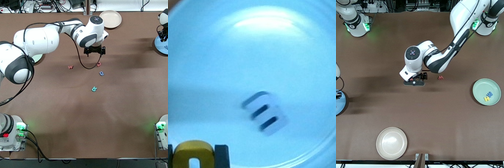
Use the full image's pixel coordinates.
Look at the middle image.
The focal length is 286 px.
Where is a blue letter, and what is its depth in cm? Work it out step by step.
Position in the image: (265, 112)
Edges: (253, 122), (278, 103)
Apparent size = √((278 - 253)² + (122 - 103)²) = 31 px
Actual size ≈ 2.6 cm
Distance = focal length × actual size / apparent size = 286 × 2.6 / 31 = 24.0 cm
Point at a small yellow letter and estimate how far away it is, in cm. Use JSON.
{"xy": [193, 149], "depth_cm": 14.6}
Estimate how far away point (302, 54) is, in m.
0.231
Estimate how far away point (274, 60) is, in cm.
23.0
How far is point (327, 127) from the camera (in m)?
0.247
